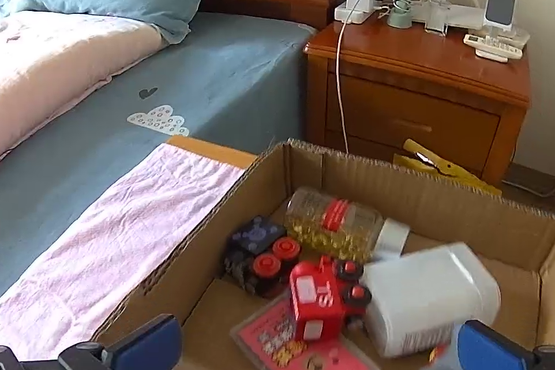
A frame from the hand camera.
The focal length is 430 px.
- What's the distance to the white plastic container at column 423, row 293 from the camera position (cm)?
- It's about 26.4 centimetres away.
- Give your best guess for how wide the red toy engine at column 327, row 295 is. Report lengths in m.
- roughly 0.049 metres
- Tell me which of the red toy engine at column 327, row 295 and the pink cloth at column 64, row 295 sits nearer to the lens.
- The red toy engine, it seems.
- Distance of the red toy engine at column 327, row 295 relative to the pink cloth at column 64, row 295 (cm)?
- Looks like 23.1 centimetres.
